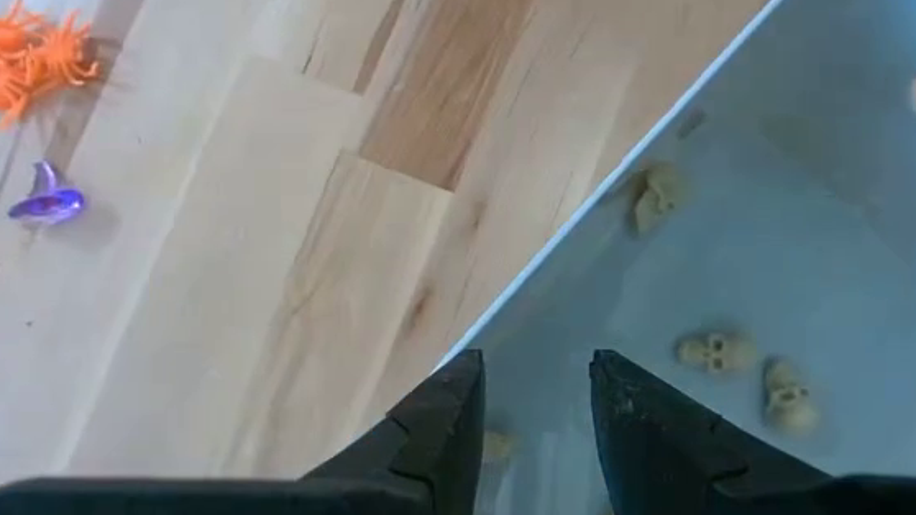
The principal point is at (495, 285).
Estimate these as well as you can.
The tiny skull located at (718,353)'s position minus the fingertip position, in camera axes x right, y down, z forward, units of metres: what is it? -> (0.068, 0.005, 0.076)
Tell me the x, y, z offset in metres from the gripper's fingertips to the small purple trinket, along camera axes x right, y down, z forward. -> (-0.168, -0.049, 0.080)
